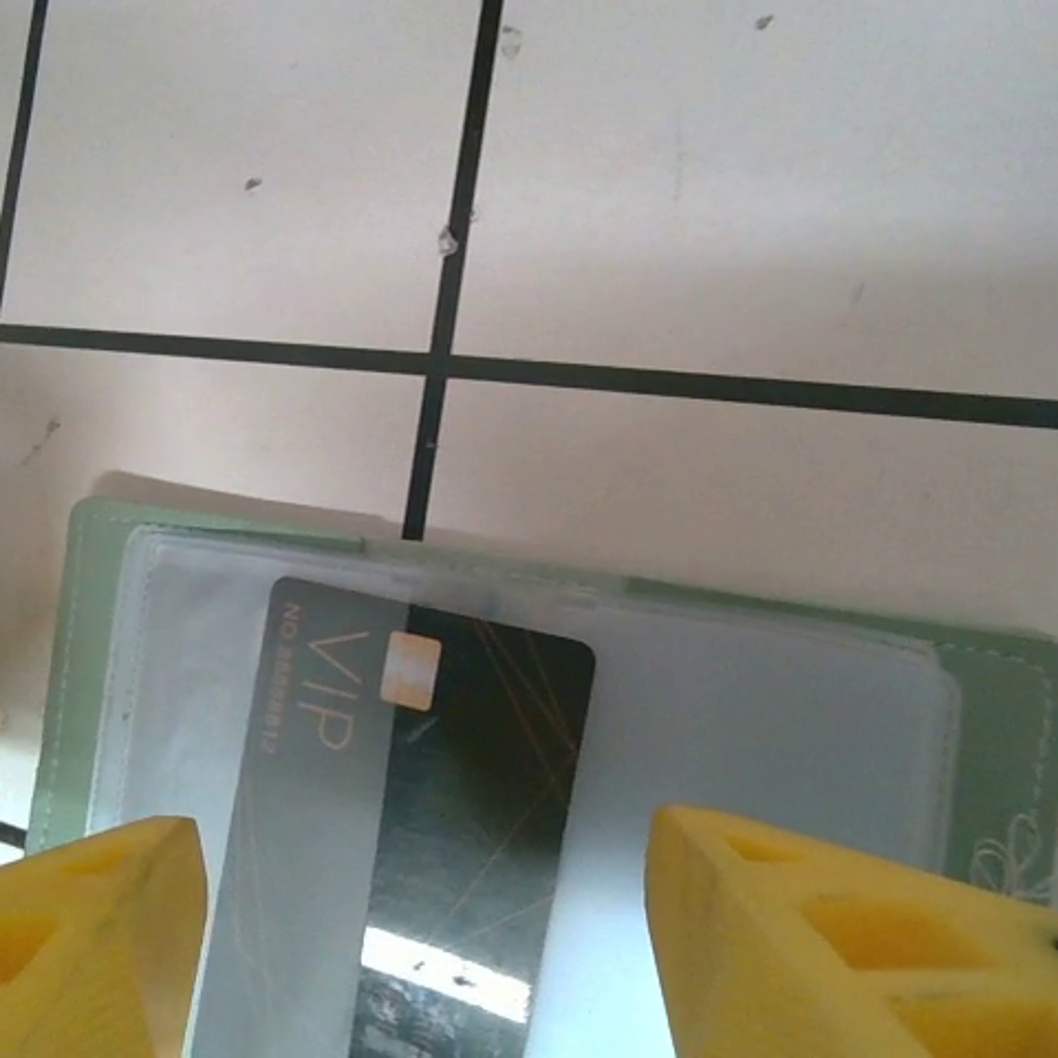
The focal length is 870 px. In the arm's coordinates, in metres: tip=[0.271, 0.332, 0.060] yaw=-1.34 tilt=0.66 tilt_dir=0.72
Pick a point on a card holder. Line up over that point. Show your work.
Card holder: pixel (1003, 710)
Where the gripper would land: (517, 790)
Error right in the image ≈ 0.066 m
Error up in the image ≈ 0.012 m
Image right, in the arm's axes = (cos(yaw), sin(yaw)) = (cos(-1.34), sin(-1.34)) = (0.229, -0.973)
Image up, in the arm's axes = (-sin(yaw), cos(yaw)) = (0.973, 0.229)
Move = error right × image right + error up × image up = 0.066 × (0.229, -0.973) + 0.012 × (0.973, 0.229) = (0.027, -0.061) m
New position = tip + move = (0.271, 0.332) + (0.027, -0.061) = (0.298, 0.271) m
Length of the move = √(0.027² + (-0.061)²) = 0.067 m
Lined up to begin with (within 0.02 m)? 0.067 ≥ 0.02, so no
